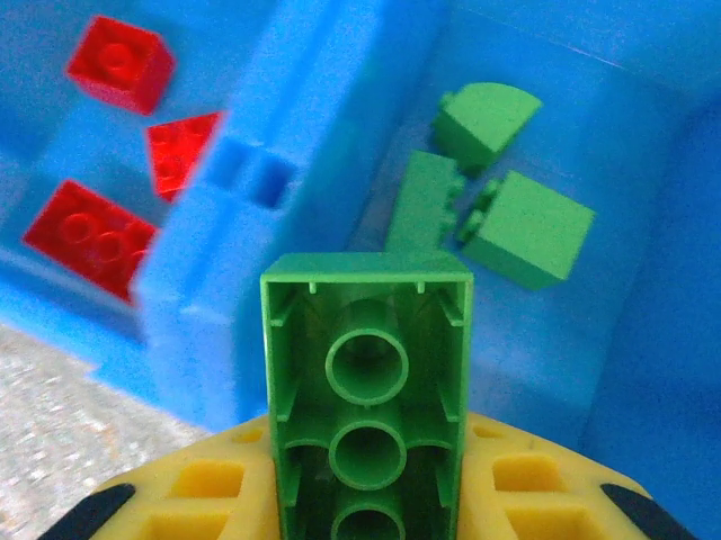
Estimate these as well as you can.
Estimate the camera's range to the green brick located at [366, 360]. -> 3.3 inches or so.
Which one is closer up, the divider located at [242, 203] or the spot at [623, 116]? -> Pretty sure it's the divider located at [242, 203].
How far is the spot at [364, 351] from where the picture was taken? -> Looks like 3.3 inches.
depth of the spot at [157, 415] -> About 7.5 inches from the camera.
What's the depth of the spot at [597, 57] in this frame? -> Maybe 8.6 inches.
